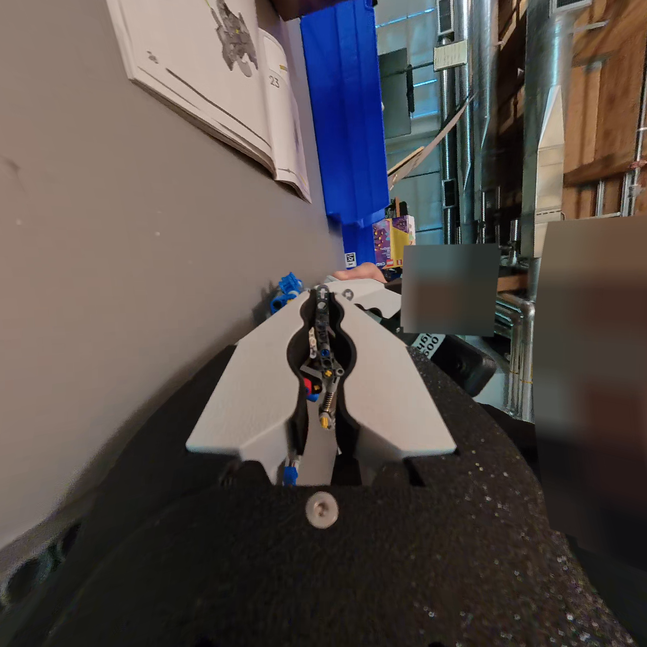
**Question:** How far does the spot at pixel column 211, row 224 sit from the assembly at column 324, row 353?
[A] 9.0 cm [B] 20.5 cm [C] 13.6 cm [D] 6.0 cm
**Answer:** [A]

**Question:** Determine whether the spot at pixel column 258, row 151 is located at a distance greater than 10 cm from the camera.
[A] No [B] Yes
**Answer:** [B]

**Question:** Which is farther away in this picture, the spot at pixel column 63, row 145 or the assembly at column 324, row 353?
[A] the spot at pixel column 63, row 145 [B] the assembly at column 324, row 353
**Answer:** [B]

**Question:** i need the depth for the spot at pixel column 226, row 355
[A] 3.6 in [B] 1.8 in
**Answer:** [A]

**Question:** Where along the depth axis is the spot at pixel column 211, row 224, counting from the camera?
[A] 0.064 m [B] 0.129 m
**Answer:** [B]

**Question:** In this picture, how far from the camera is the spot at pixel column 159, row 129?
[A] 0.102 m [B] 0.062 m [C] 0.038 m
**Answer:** [A]

